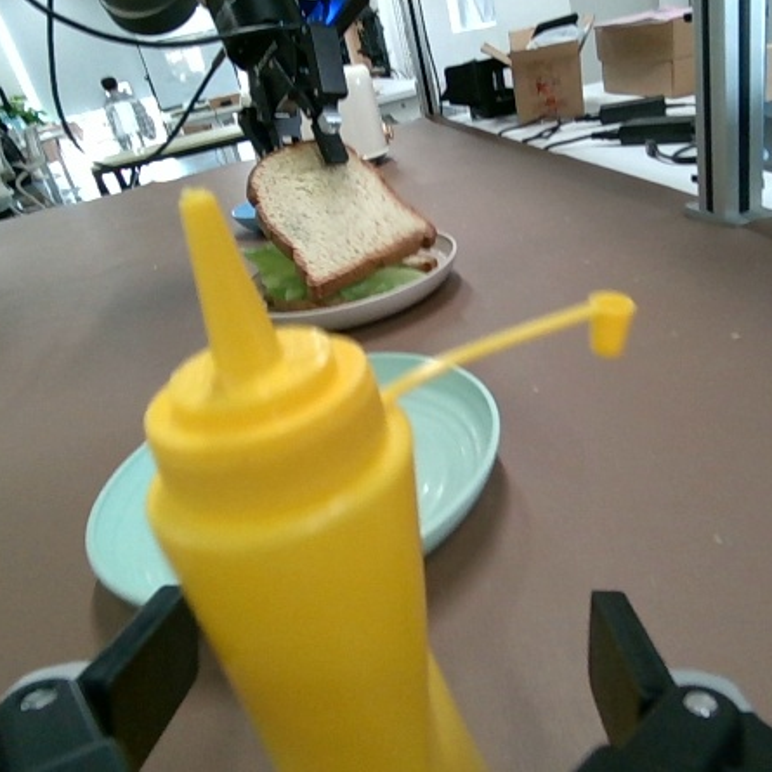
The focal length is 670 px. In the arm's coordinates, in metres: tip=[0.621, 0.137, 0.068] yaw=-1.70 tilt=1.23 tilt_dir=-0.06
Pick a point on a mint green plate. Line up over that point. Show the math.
Mint green plate: at (465, 443)
Going straight down, the gripper lands: below the picture
Offset right in the picture ~ 0.012 m
Offset up in the picture ~ 0.158 m
Picture right, in the arm's axes = (cos(yaw), sin(yaw)) = (cos(-1.70), sin(-1.70)) = (-0.129, -0.992)
Picture up, in the arm's axes = (-sin(yaw), cos(yaw)) = (0.992, -0.129)
Move = offset right * picture right + offset up * picture up = 0.012 * (-0.129, -0.992) + 0.158 * (0.992, -0.129) = (0.155, -0.032) m
New position = tip + move = (0.621, 0.137) + (0.155, -0.032) = (0.776, 0.105) m
Distance to move = sqrt(0.155**2 + (-0.032)**2) = 0.158 m
Lined up before moving (within 0.02 m)? 0.158 >= 0.02, so no
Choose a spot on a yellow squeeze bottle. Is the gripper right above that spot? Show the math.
Yellow squeeze bottle: at (285, 514)
Going straight down, the gripper lands: below the picture
Offset right in the picture ~ -0.001 m
Offset up in the picture ~ -0.040 m (measured in the arm's xy plane; from this camera angle, the point appears above the landing spot)
Picture right, in the arm's axes = (cos(yaw), sin(yaw)) = (cos(-1.70), sin(-1.70)) = (-0.129, -0.992)
Picture up, in the arm's axes = (-sin(yaw), cos(yaw)) = (0.992, -0.129)
Move = offset right * picture right + offset up * picture up = -0.001 * (-0.129, -0.992) + (-0.040) * (0.992, -0.129) = (-0.040, 0.006) m
New position = tip + move = (0.621, 0.137) + (-0.040, 0.006) = (0.581, 0.143) m
Distance to move = sqrt((-0.040)**2 + 0.006**2) = 0.040 m
Lined up (within 0.02 m)? 0.040 >= 0.02, so no
